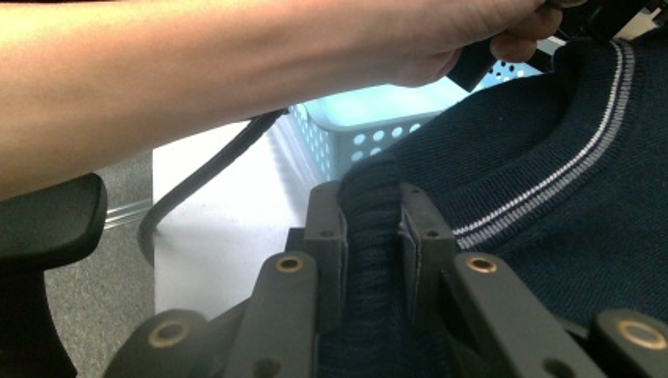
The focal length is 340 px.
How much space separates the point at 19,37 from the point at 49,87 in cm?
1.8

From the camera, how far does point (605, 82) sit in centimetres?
15.4

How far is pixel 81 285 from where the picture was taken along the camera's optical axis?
98.2 cm

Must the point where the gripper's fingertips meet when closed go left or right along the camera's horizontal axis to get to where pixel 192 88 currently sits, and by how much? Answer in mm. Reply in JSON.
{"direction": "left", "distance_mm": 65}

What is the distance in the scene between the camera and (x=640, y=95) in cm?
14.9

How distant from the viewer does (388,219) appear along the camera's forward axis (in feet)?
0.301

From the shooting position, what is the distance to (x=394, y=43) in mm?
146

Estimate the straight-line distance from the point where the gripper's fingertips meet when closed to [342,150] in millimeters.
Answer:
138

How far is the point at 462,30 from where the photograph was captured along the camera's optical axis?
14.6 cm

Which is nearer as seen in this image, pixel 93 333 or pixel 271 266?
pixel 271 266

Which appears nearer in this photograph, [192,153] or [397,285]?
[397,285]

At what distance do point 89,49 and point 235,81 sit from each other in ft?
0.169

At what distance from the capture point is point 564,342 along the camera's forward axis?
0.050 meters

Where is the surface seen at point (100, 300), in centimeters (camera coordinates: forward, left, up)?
(95.4, 65.5, -31.5)

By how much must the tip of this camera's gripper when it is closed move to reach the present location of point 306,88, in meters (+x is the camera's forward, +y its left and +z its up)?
(0.041, 0.021, 0.051)

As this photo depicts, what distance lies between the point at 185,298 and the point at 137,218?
1.106 metres

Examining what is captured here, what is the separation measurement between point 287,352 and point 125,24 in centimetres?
13.1

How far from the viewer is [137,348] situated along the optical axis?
0.053 meters

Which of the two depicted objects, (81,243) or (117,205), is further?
(117,205)

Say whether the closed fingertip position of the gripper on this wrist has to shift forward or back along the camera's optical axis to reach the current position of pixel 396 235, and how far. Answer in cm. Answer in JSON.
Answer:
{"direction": "back", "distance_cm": 2.1}

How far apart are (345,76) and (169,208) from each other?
0.624 feet

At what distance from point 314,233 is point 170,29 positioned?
0.099 metres

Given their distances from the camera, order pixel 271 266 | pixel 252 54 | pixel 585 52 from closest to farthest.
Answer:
pixel 271 266, pixel 252 54, pixel 585 52

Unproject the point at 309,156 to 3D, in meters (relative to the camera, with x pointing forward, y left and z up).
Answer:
(0.327, 0.023, 0.030)

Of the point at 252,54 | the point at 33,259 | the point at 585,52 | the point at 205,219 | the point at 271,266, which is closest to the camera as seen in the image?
the point at 271,266

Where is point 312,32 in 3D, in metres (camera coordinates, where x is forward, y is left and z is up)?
(0.136, 0.008, 0.062)

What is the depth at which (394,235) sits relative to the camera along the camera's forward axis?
0.298ft
